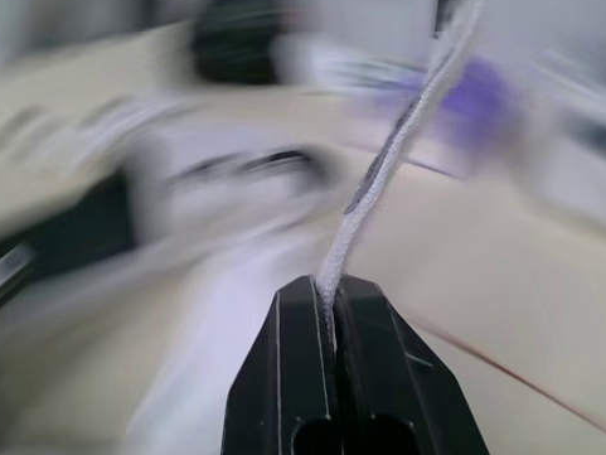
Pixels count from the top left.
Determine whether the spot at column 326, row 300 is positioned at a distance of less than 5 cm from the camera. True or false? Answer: False.
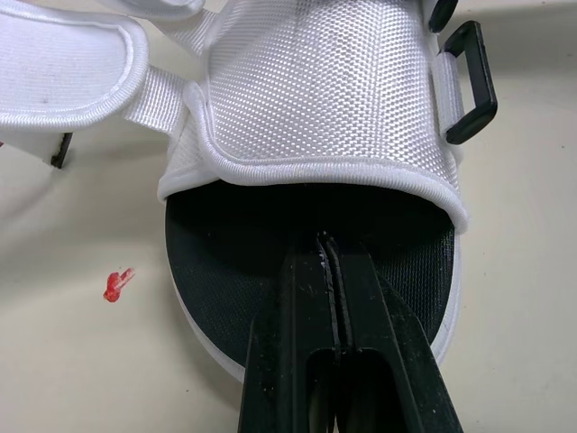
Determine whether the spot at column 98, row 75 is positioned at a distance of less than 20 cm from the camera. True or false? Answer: True.
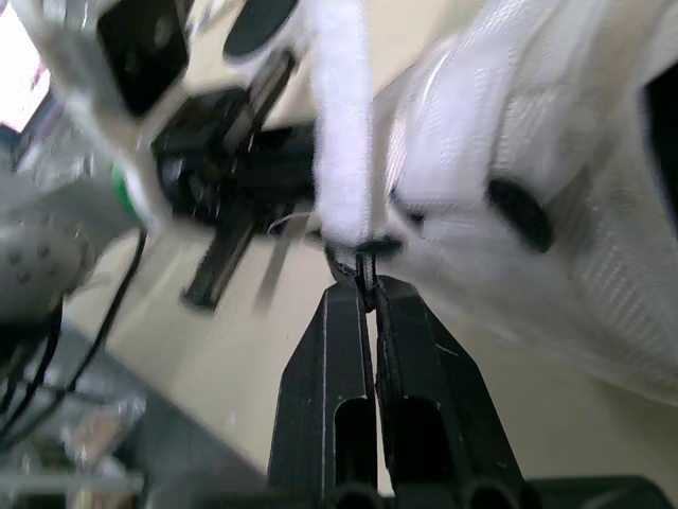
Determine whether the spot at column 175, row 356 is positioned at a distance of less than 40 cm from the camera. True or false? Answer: True.
